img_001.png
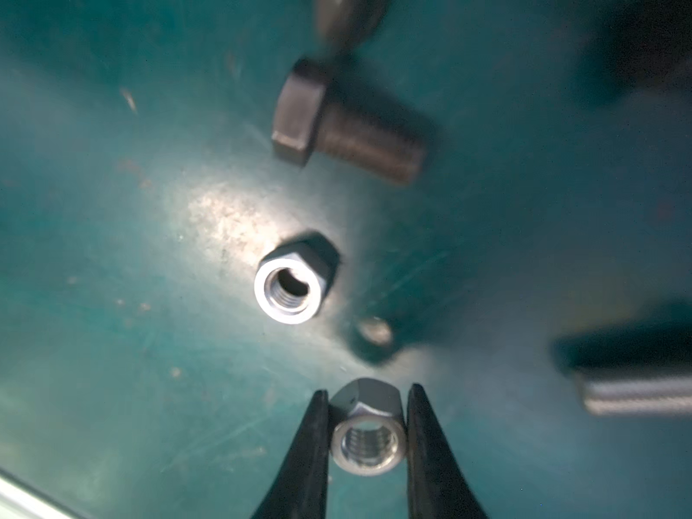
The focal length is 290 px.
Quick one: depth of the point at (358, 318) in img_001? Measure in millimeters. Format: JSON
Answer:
{"value_mm": 110}
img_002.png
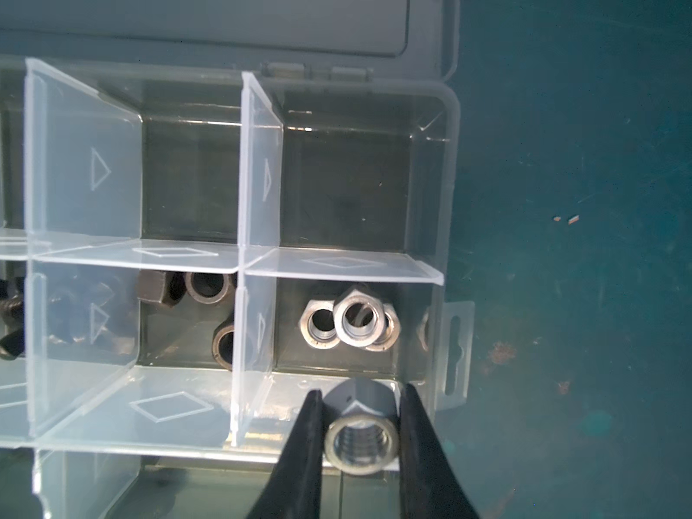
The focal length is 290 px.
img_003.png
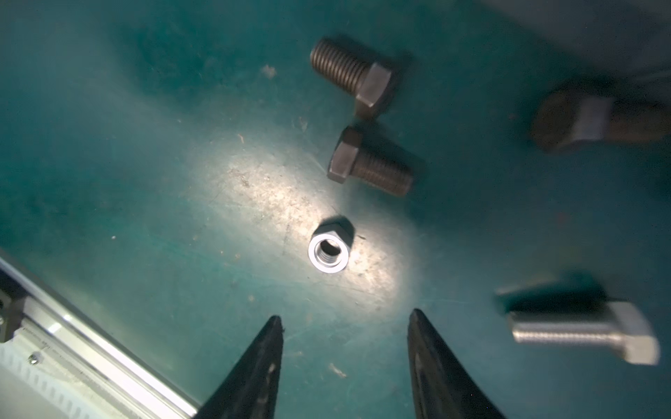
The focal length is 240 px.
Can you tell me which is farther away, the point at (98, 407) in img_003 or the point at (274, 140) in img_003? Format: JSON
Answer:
{"value": "point at (98, 407) in img_003"}
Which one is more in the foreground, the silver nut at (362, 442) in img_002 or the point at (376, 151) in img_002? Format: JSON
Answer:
{"value": "silver nut at (362, 442) in img_002"}
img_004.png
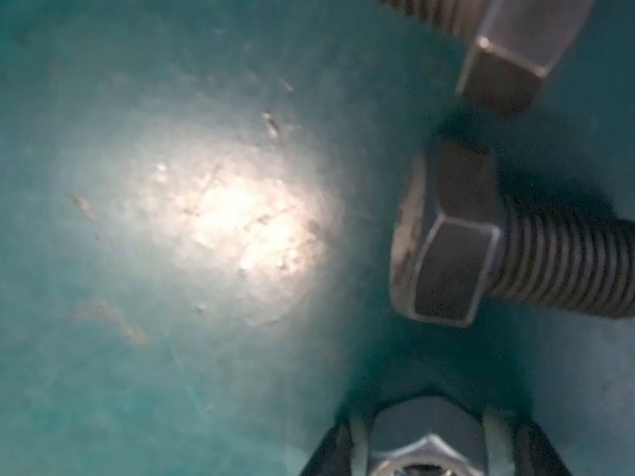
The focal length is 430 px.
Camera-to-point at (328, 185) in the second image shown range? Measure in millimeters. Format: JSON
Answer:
{"value_mm": 153}
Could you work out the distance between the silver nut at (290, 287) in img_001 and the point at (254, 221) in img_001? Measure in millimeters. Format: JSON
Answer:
{"value_mm": 26}
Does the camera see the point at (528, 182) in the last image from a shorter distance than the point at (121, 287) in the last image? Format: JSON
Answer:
{"value": true}
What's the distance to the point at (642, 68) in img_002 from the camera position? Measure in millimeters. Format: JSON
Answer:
{"value_mm": 150}
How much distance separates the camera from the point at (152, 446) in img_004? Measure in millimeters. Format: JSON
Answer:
{"value_mm": 110}
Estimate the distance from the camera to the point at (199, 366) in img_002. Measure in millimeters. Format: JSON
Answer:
{"value_mm": 162}
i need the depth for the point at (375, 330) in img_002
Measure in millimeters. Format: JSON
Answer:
{"value_mm": 144}
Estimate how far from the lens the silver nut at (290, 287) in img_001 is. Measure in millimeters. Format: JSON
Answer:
{"value_mm": 108}
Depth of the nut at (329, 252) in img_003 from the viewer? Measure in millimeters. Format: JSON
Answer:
{"value_mm": 141}
